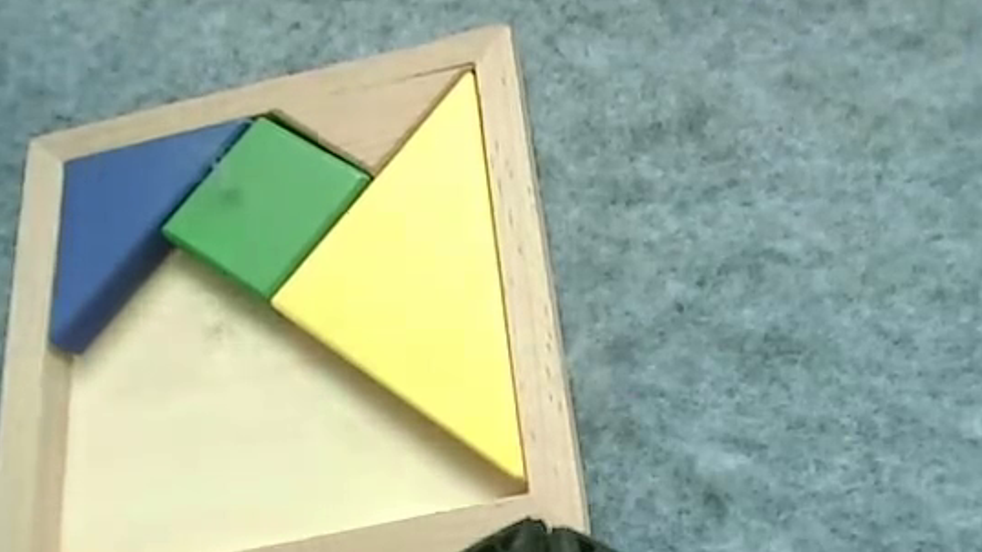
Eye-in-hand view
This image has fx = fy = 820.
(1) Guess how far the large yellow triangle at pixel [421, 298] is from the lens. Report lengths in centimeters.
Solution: Its depth is about 16.7cm.
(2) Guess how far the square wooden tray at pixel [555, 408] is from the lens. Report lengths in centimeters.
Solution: Its depth is about 15.5cm.
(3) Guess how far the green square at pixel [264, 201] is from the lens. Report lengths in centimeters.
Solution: Its depth is about 18.0cm.
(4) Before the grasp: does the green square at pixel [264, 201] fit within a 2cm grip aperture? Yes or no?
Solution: No
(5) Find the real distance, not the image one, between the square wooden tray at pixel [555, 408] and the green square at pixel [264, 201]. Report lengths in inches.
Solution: I get 3.2in.
